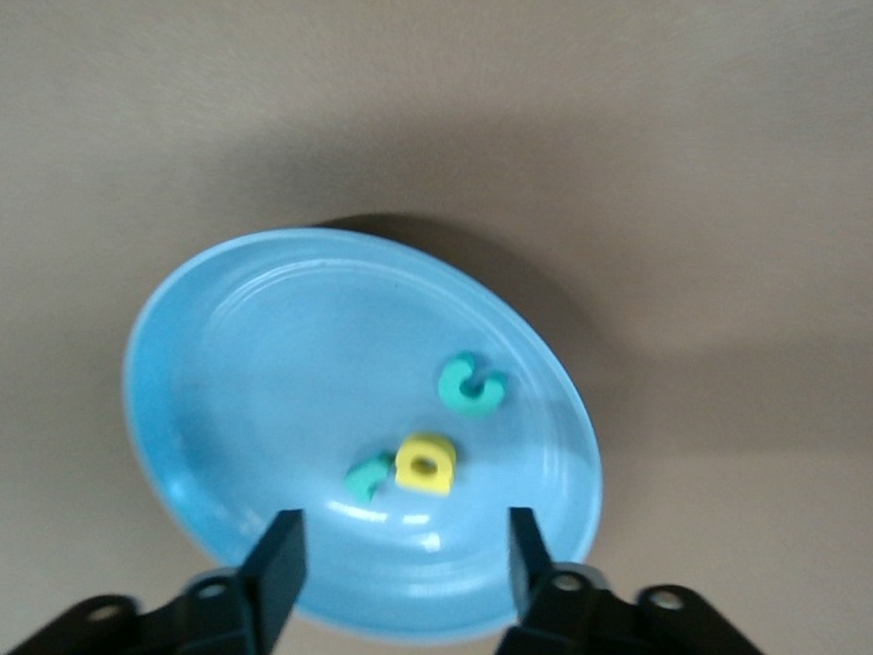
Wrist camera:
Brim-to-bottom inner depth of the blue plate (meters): 0.02
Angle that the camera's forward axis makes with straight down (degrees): 28
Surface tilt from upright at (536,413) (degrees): 75
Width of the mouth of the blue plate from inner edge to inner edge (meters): 0.19
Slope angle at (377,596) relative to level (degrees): 29
